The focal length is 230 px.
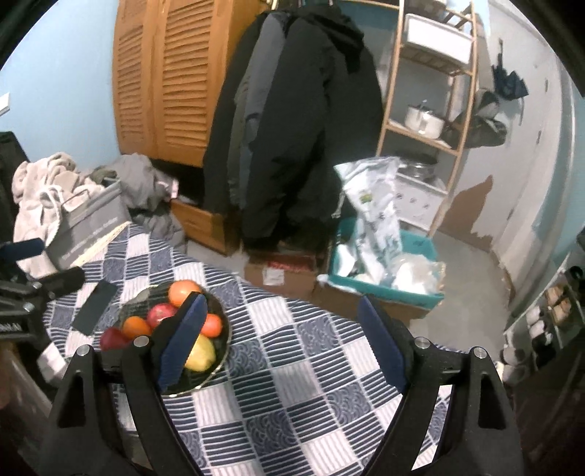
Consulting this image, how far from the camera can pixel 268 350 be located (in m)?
0.356

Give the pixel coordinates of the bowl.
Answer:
(210, 372)

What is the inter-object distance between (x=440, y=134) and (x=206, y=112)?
889 mm

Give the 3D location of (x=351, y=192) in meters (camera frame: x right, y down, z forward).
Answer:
(0.167, -0.107, 0.528)

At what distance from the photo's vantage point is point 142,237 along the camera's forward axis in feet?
1.775

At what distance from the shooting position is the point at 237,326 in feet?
1.333

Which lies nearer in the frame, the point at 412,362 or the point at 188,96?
the point at 412,362

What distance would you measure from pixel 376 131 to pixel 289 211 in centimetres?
41.7

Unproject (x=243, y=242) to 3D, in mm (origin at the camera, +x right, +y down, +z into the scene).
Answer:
(-185, 27, 1053)

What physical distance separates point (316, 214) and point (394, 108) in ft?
2.063

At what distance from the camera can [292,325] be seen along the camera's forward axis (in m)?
0.401

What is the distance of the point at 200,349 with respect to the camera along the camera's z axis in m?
0.311

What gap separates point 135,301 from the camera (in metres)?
0.410

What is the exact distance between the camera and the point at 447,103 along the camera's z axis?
0.655 m

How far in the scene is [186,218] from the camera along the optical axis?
0.994 m

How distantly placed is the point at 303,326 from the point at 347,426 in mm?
214

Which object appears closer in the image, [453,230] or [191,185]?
[191,185]

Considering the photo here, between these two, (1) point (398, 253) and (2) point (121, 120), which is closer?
(1) point (398, 253)
